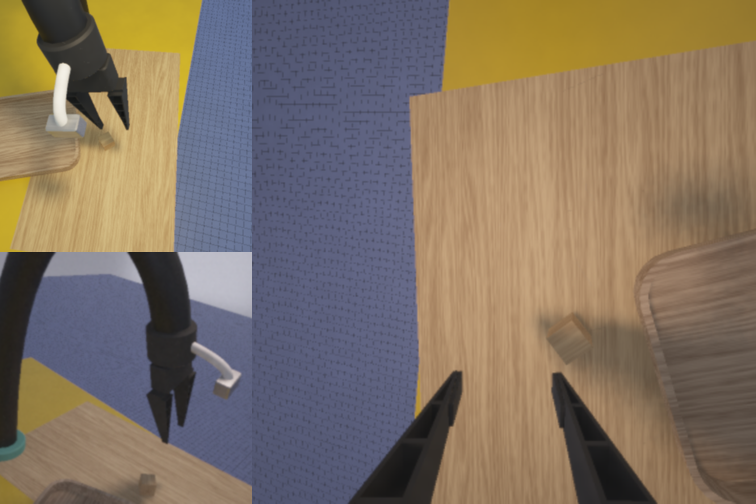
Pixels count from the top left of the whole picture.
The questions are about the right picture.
Query: camera to the point at (735, 155) distance pls
[1] 8 in [2] 5 in
Result: 1
Query: camera to the block at (570, 339) distance pls
[1] 9 in [2] 32 in [3] 21 in [4] 14 in
Result: 1
Query: camera to the point at (731, 171) distance pls
[1] 14 in [2] 25 in [3] 8 in [4] 5 in
Result: 3
Query: camera to the point at (408, 21) distance pls
[1] 95 in [2] 62 in [3] 41 in
Result: 3
Query: camera to the point at (457, 30) distance pls
[1] 11 in [2] 5 in
Result: 1
Query: camera to the point at (679, 436) distance pls
[1] 12 in [2] 8 in
Result: 2
Query: The point at (388, 282) is how far from the camera?
[1] 86 in [2] 44 in
Result: 2
